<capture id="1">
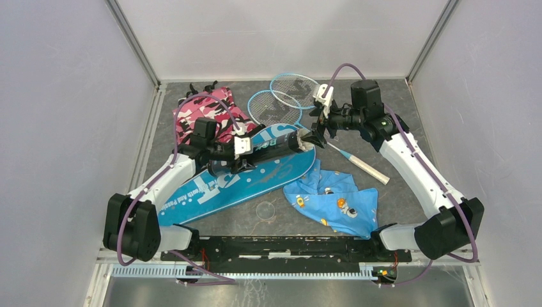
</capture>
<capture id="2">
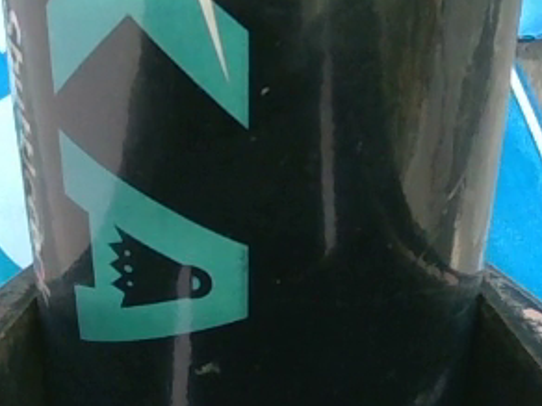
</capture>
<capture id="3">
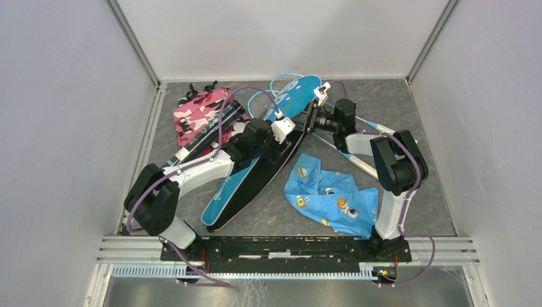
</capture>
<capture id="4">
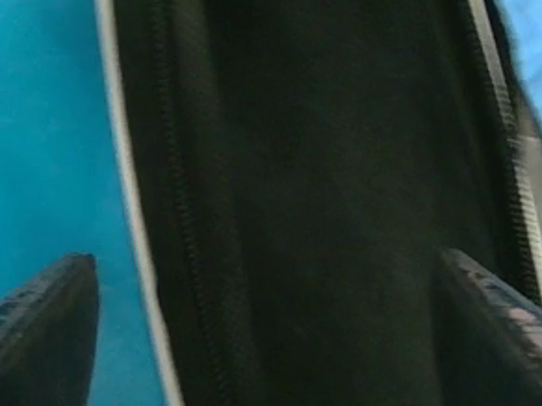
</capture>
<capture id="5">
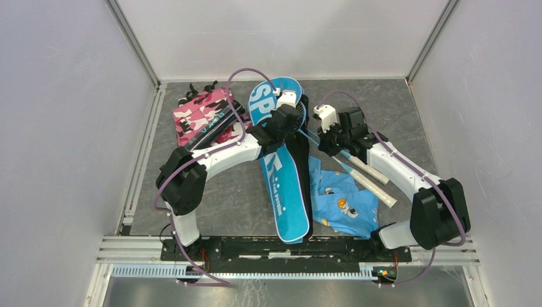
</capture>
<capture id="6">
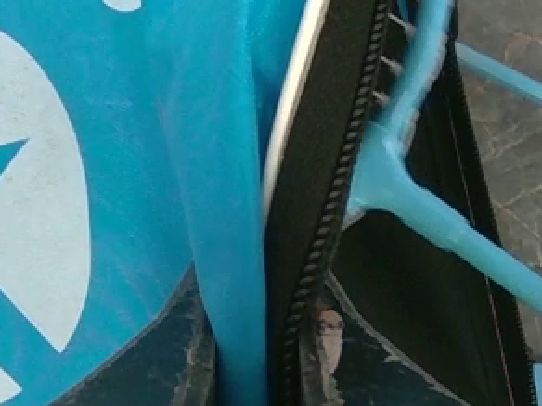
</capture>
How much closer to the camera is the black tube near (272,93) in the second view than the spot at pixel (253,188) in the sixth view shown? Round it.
3 centimetres

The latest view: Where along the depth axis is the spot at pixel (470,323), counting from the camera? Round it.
23 centimetres

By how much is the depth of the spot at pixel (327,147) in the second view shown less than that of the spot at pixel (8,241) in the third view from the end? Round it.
8 centimetres

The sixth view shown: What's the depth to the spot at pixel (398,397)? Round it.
8 centimetres

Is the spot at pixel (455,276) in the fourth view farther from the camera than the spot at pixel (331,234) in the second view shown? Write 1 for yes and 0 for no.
1

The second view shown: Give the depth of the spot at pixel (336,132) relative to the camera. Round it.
8 centimetres

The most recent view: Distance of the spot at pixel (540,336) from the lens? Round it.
28 centimetres

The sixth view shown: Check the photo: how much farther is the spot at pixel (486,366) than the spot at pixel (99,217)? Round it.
6 centimetres

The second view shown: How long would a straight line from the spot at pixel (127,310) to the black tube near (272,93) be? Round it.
3 centimetres

